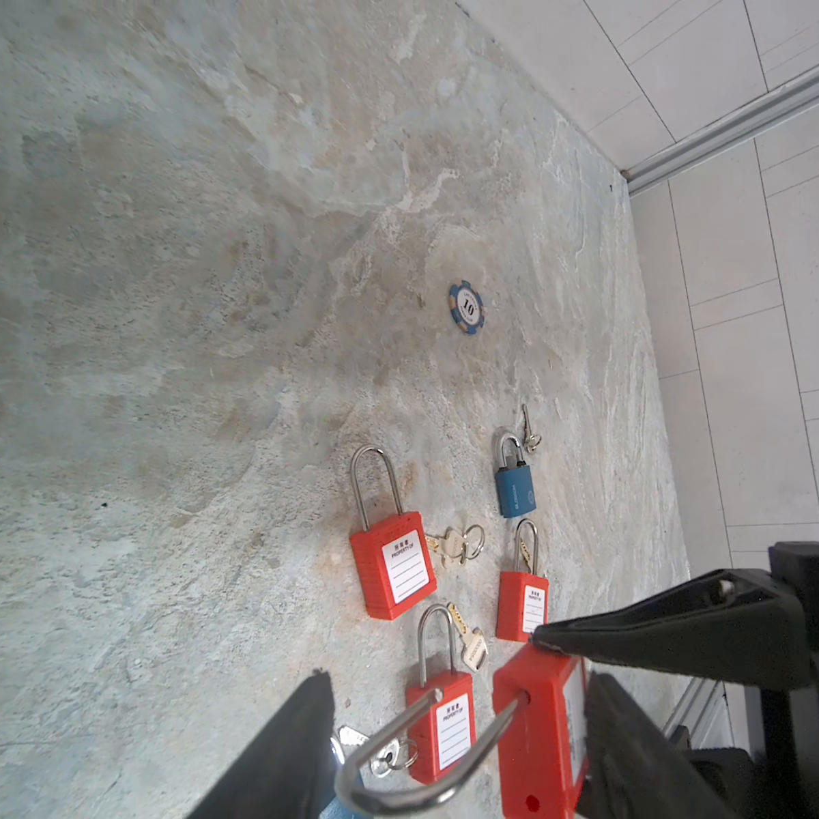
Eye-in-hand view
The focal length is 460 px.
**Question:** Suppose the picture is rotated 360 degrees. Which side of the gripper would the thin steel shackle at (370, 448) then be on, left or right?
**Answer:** left

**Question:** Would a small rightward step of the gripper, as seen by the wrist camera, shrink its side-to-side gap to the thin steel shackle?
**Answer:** no

